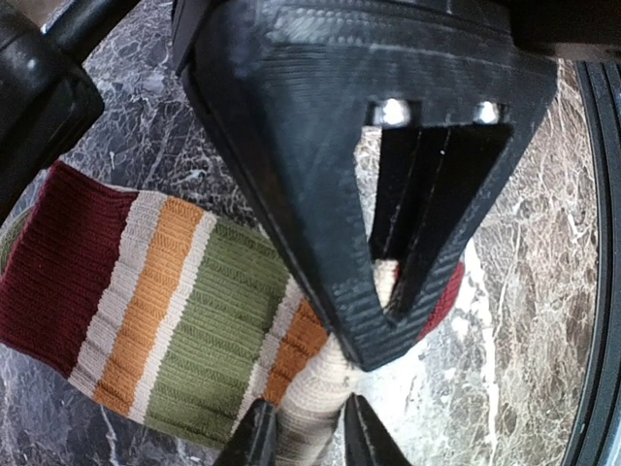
In this picture, how far from the camera is the spot at pixel x=557, y=230? Answer: roughly 13.7 cm
Which lies at a shorter distance from the camera: the spot at pixel x=128, y=113 or the spot at pixel x=151, y=365? Answer: the spot at pixel x=151, y=365
Check whether the distance from the camera to the spot at pixel x=543, y=410 exceeds 7 cm. Answer: yes
Along the viewing direction, how far away is the spot at pixel x=201, y=328? Answer: roughly 11.0 cm
Please tell me the depth of the spot at pixel x=572, y=234 as seen from the camera. Answer: roughly 13.8 cm
How far is the spot at pixel x=201, y=328 to the spot at pixel x=557, y=230? Answer: roughly 17.2 cm
